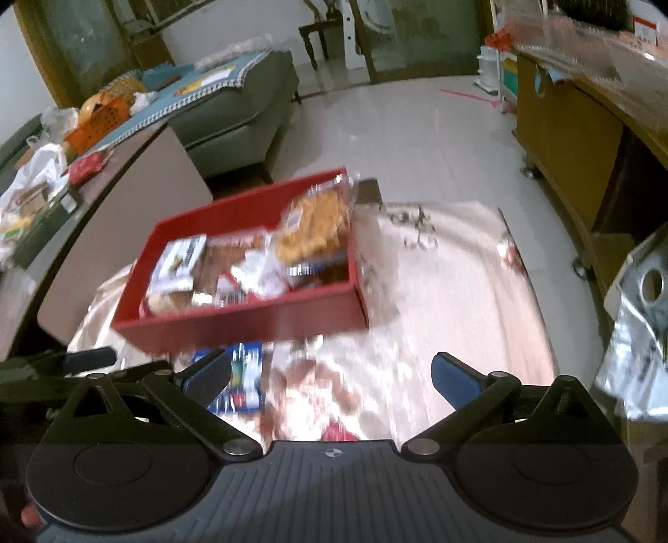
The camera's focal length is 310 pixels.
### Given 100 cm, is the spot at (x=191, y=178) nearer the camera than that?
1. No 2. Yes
2.

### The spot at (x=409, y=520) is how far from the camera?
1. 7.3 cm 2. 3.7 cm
2.

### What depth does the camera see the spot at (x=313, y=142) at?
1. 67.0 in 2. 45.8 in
2.

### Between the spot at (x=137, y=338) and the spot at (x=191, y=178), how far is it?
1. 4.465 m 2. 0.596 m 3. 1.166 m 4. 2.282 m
2.

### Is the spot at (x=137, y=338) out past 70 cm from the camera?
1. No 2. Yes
1.

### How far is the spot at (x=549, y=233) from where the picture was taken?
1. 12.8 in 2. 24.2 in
2.

